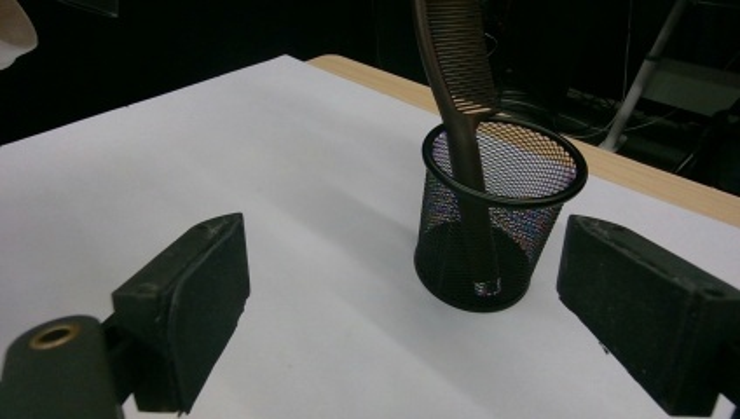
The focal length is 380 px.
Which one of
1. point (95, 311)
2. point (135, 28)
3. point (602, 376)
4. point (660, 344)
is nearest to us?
point (660, 344)

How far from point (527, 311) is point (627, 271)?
20.0cm

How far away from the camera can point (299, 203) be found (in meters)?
0.331

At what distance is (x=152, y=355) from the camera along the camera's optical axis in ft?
0.200

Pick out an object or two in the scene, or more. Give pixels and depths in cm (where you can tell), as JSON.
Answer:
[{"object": "mesh cup", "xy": [500, 217]}, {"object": "brown comb", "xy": [459, 96], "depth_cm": 21.4}]

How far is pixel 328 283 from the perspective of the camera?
0.266 m

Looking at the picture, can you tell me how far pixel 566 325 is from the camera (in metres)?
0.242

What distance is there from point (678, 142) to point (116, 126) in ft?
6.582

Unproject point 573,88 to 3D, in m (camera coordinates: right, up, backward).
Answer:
(0.971, 0.574, -1.793)

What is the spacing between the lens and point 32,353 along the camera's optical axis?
5.2 centimetres

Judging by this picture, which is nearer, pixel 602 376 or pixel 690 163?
pixel 602 376

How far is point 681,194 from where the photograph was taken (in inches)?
14.72

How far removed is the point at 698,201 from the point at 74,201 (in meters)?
0.580

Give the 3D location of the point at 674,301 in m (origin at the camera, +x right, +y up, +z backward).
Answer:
(0.048, -0.014, -0.059)

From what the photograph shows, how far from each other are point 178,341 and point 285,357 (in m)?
0.177

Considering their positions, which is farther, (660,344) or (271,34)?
(271,34)

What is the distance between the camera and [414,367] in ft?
0.725

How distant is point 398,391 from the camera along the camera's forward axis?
210 millimetres
